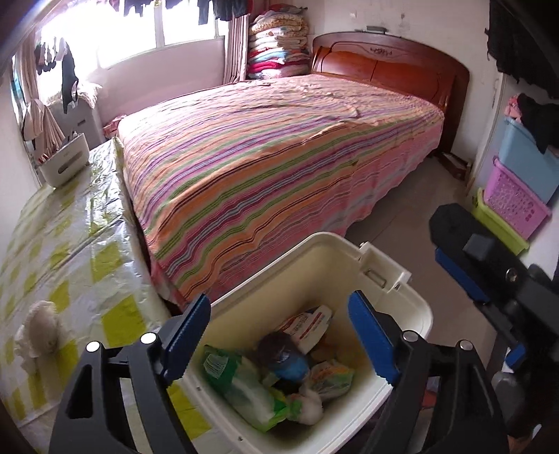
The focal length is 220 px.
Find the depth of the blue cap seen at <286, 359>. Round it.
23 cm
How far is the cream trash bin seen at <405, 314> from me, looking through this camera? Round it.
20 cm
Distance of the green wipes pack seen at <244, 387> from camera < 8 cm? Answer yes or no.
no
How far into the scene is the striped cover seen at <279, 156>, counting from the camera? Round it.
40 cm
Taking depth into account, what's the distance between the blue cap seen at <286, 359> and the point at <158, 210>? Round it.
29 cm
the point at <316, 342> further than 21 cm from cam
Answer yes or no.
yes
